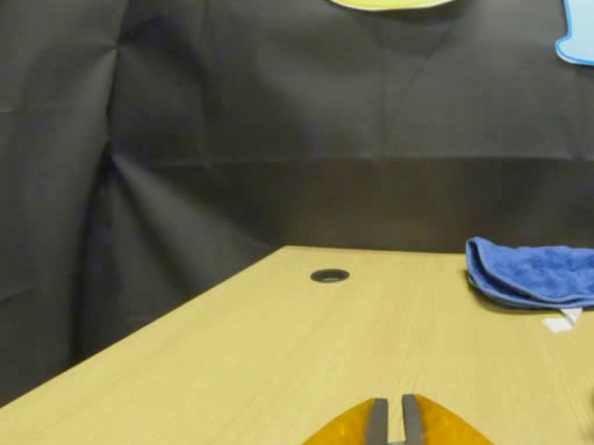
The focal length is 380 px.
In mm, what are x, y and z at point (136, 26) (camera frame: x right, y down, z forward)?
(-412, -510, 706)

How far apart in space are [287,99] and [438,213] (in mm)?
349

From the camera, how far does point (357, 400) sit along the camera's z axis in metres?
0.24

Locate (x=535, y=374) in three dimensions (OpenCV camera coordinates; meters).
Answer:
(0.188, 0.145, 0.235)

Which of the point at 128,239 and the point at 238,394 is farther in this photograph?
the point at 128,239

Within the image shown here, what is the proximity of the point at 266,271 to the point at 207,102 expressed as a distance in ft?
1.26

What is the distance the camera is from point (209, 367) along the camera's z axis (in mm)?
306

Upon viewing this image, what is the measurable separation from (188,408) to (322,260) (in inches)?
16.59

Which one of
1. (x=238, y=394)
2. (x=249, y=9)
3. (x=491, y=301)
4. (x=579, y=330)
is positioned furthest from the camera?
(x=249, y=9)

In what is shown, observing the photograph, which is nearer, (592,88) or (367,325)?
(367,325)

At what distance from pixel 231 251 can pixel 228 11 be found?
1.834ft

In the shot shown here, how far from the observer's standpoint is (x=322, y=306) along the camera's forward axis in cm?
44.2

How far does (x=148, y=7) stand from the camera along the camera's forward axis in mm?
688

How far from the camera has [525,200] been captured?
524 millimetres

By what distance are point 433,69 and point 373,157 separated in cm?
19.9

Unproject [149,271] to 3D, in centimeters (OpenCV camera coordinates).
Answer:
(-35.0, 12.2, 81.7)

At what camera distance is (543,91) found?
0.47 metres

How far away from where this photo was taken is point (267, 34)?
2.013 feet

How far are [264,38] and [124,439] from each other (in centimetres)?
69.0

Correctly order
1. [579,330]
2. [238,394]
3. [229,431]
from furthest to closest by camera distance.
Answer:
1. [579,330]
2. [238,394]
3. [229,431]

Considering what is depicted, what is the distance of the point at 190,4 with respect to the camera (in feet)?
2.14

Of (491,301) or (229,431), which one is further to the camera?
(491,301)

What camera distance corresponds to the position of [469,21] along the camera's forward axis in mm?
496
